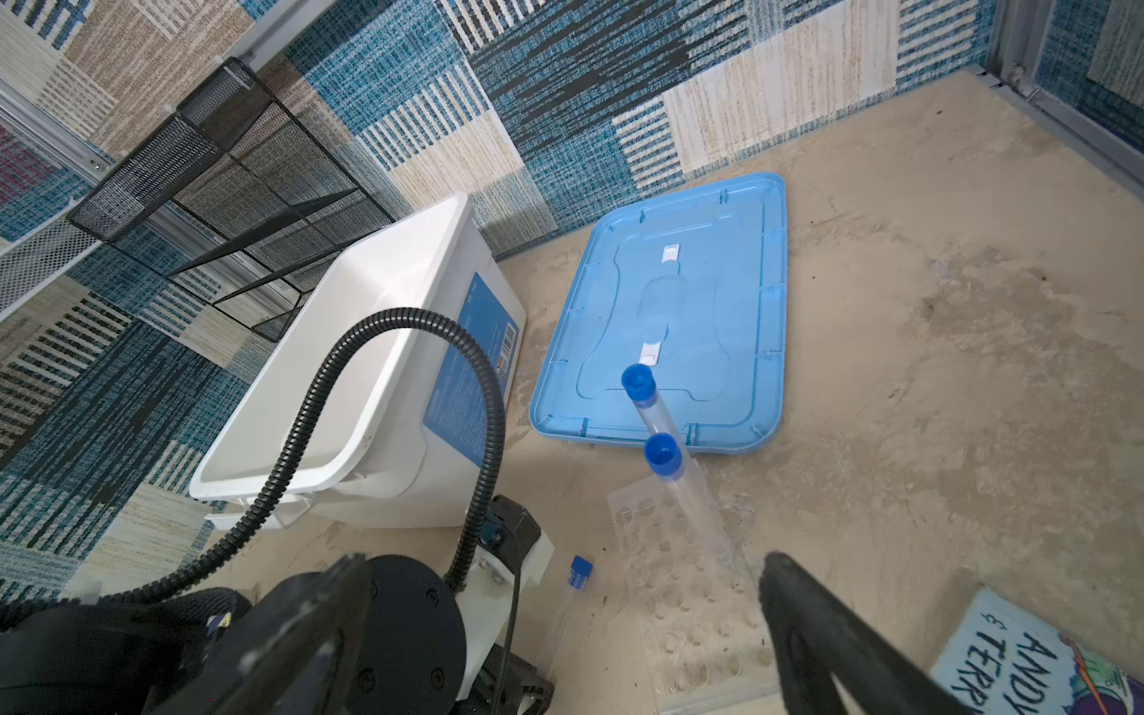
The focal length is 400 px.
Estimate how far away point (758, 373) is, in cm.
34.9
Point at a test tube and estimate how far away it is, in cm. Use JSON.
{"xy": [581, 567], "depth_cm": 32.5}
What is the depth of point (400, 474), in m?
0.320
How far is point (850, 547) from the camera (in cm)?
25.9
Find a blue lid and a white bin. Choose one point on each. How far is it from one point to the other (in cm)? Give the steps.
Blue lid: at (681, 274), depth ≈ 45.9 cm
White bin: at (387, 470), depth ≈ 30.9 cm
Gap in the image plane ≈ 31.6 cm
Depth gap = 45.9 - 30.9 = 15.0 cm
Distance = sqrt(gap in the image plane^2 + depth gap^2) = sqrt(31.6^2 + 15.0^2) = 35.0 cm
